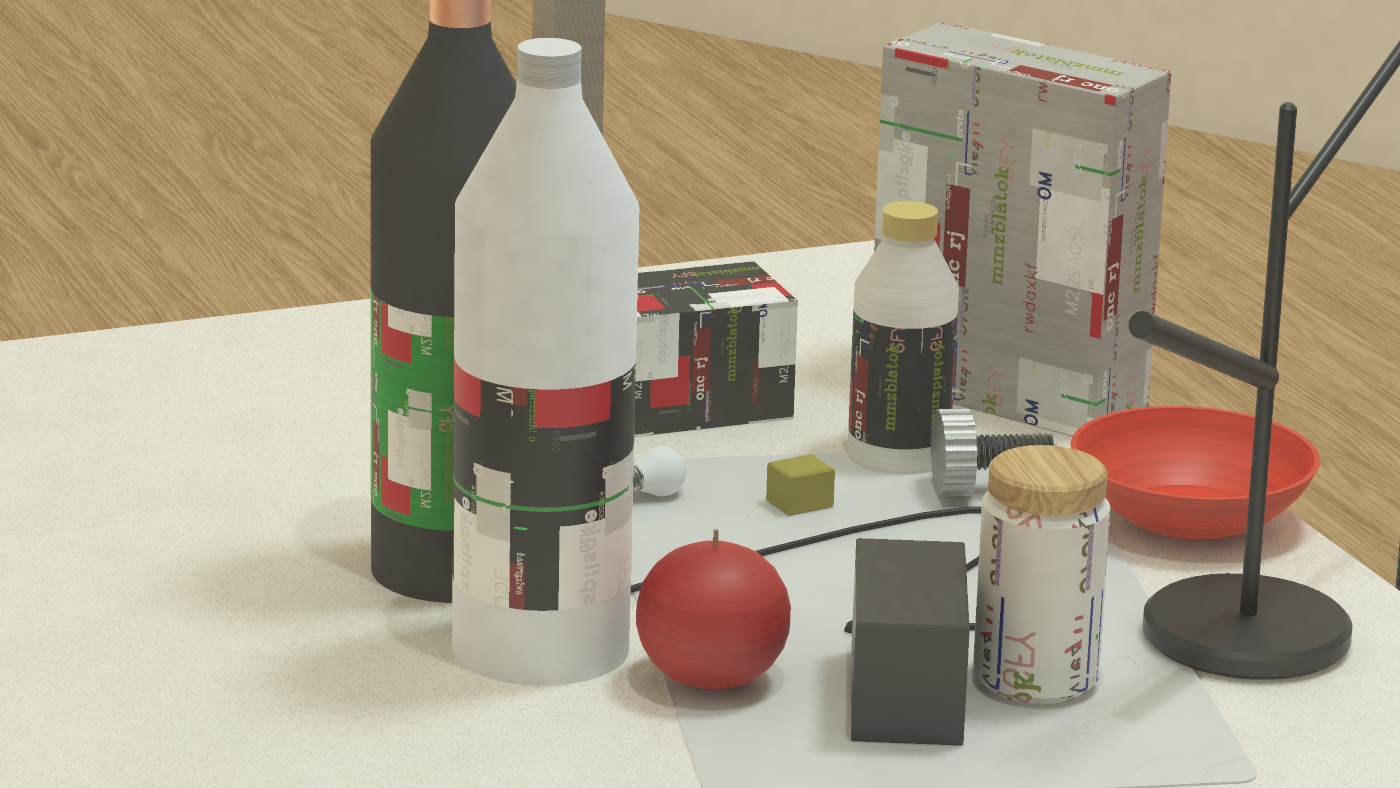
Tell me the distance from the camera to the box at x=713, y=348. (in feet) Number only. 7.9
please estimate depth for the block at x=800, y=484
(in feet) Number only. 7.6
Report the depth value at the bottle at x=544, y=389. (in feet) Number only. 6.7
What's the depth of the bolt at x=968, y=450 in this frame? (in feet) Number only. 7.6
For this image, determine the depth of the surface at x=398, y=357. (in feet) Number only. 7.1
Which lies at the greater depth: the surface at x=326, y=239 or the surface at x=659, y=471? surface at x=326, y=239
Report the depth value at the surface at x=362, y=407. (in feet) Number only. 8.0
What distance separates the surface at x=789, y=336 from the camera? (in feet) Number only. 8.0
